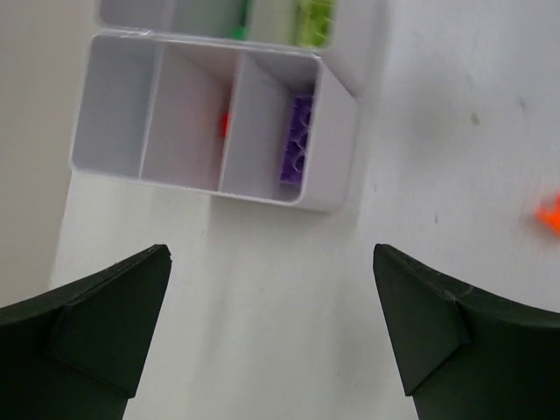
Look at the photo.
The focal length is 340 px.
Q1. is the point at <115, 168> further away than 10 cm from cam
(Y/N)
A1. Y

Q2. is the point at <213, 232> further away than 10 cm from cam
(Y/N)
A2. Y

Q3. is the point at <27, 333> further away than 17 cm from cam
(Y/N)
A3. N

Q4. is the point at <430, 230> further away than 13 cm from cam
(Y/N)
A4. Y

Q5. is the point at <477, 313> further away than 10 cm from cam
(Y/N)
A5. N

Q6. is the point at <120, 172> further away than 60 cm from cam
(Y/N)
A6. N

